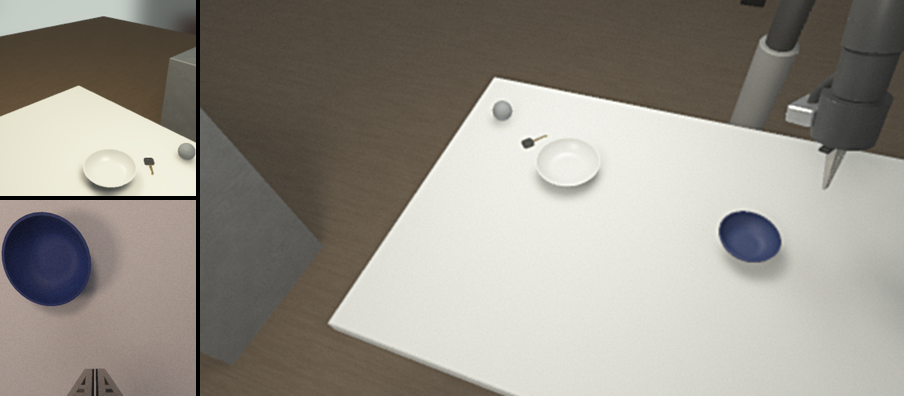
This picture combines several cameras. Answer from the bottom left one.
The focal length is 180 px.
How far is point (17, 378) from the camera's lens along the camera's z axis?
0.969 ft

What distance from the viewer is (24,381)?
29.6 cm

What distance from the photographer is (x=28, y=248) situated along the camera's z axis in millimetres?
213

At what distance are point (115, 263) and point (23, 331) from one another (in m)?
0.164

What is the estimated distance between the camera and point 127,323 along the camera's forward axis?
0.238 meters

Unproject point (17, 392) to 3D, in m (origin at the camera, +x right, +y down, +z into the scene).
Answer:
(-0.136, 0.159, 0.306)

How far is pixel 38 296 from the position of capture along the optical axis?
21.6 cm

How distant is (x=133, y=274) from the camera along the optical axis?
21.6cm

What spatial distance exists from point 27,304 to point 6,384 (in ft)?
0.520

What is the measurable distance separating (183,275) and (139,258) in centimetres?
5.3

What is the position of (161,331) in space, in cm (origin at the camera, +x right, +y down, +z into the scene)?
(8.1, 4.3, 23.7)

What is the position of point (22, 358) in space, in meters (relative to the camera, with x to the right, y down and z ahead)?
(-0.117, 0.093, 0.280)

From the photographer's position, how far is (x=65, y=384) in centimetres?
28.7

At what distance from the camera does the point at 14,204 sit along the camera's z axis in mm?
205

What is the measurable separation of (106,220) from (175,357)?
19.4 cm

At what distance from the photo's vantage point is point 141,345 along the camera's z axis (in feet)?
0.809
